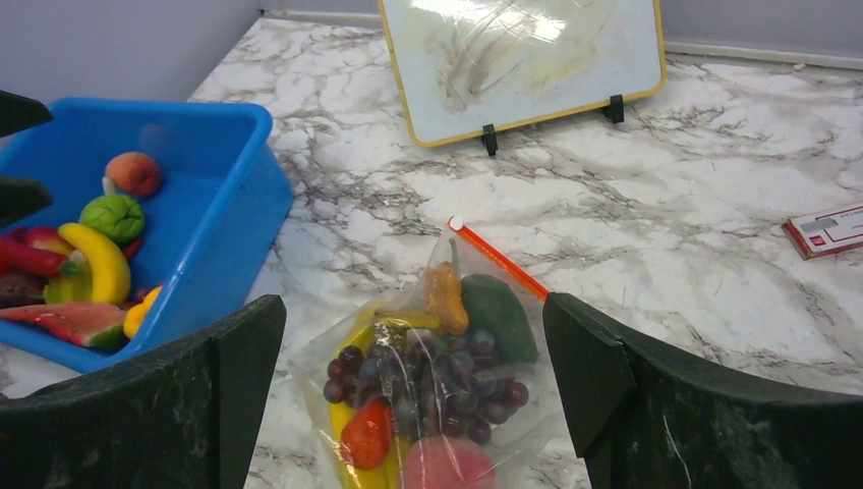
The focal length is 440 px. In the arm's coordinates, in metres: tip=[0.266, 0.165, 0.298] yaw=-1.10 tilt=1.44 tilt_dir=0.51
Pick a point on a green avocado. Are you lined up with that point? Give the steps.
Green avocado: pixel (493, 306)
Spot straight below the gripper: (501, 435)
Error right in the picture ≈ 0.008 m
Error up in the picture ≈ 0.097 m
Picture right, in the arm's axes = (cos(yaw), sin(yaw)) = (cos(-1.10), sin(-1.10)) = (0.454, -0.891)
Picture up, in the arm's axes = (-sin(yaw), cos(yaw)) = (0.891, 0.454)
Move = error right * picture right + error up * picture up = 0.008 * (0.454, -0.891) + 0.097 * (0.891, 0.454) = (0.090, 0.037) m
New position = tip + move = (0.266, 0.165) + (0.090, 0.037) = (0.356, 0.202) m
Length of the move = sqrt(0.090^2 + 0.037^2) = 0.097 m
Lined up (within 0.02 m)? 0.097 >= 0.02, so no
